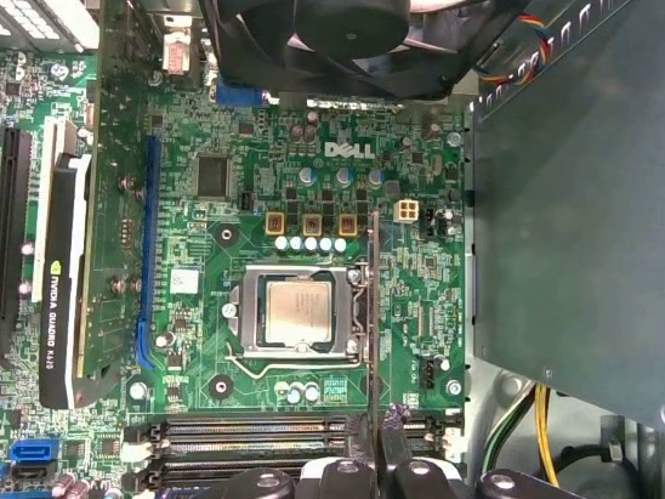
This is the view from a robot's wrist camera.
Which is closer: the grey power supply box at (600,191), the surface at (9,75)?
the grey power supply box at (600,191)
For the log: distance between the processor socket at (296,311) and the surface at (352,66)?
around 117 millimeters
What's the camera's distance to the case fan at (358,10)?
around 142 millimeters
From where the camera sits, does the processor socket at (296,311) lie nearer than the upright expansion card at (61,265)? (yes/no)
no
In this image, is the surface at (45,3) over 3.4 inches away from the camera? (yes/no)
yes
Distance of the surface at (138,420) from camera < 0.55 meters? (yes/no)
yes
